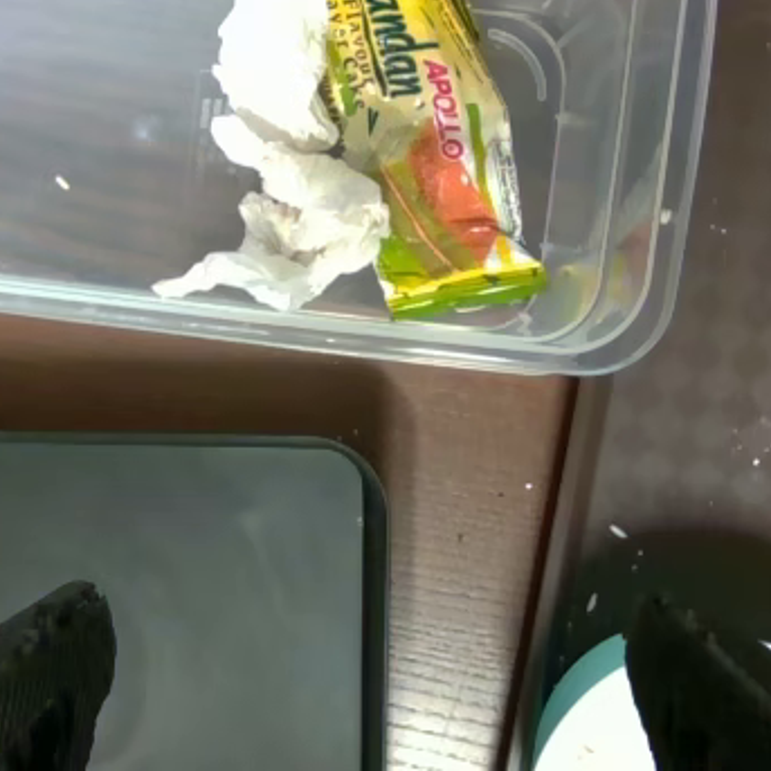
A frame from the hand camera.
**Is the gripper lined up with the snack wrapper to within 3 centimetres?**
no

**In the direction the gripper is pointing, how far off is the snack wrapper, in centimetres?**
Close to 18 centimetres.

